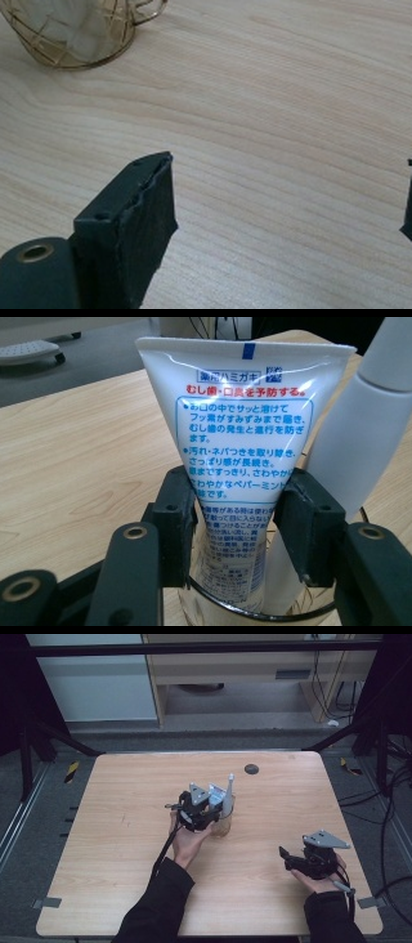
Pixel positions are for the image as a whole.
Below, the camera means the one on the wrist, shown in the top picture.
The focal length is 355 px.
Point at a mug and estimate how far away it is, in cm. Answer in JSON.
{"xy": [78, 22], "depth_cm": 19.4}
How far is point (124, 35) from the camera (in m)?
0.217
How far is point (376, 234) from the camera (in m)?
0.156
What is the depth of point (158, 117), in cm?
20.0
